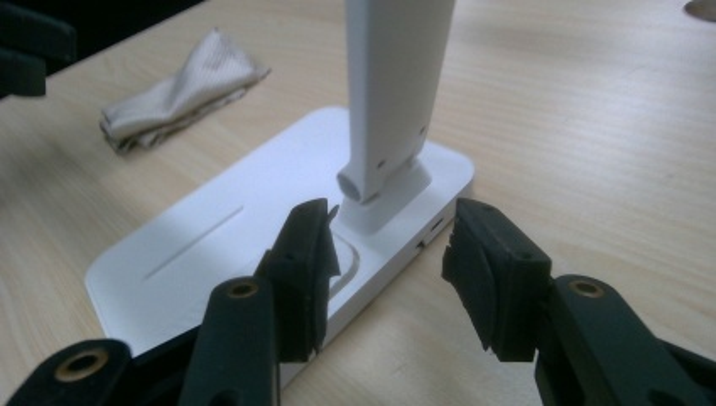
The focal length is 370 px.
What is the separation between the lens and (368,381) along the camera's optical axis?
136 mm

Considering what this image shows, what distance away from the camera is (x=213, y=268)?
0.544 feet

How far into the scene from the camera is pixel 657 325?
13.1 cm

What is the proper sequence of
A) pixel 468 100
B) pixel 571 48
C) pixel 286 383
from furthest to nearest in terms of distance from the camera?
pixel 571 48
pixel 468 100
pixel 286 383

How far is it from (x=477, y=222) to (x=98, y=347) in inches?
3.00

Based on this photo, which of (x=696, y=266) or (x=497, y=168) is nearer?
(x=696, y=266)

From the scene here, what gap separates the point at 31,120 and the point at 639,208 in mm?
475

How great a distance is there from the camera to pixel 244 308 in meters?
0.06

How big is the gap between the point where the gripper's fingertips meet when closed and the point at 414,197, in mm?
61

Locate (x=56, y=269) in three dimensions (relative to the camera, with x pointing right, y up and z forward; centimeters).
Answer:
(-16.8, -3.7, 20.4)

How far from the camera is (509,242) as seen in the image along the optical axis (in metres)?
0.07

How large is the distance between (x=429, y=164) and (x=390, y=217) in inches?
1.49

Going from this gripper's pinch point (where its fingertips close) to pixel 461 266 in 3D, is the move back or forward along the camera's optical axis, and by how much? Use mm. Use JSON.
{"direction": "back", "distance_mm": 22}

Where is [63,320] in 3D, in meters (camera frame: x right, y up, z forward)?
(-0.145, -0.058, 0.179)

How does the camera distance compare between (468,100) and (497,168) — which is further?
(468,100)

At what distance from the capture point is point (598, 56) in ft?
0.83

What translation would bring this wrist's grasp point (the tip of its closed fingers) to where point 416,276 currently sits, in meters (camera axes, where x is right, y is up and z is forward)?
(0.017, -0.026, 0.049)

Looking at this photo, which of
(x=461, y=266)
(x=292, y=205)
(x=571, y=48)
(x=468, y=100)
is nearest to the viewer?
(x=461, y=266)

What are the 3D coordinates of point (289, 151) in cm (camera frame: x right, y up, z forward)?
(-4.0, 3.0, 21.6)

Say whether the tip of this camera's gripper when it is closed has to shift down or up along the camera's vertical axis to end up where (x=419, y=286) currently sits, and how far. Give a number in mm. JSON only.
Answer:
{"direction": "down", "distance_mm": 29}

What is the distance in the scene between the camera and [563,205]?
0.17 metres

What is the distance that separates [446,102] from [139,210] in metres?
0.21

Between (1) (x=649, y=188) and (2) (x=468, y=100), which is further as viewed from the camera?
(2) (x=468, y=100)

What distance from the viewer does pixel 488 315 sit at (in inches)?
3.01

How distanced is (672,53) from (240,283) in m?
0.31

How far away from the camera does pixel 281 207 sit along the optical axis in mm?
185

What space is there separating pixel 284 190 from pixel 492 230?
132 millimetres
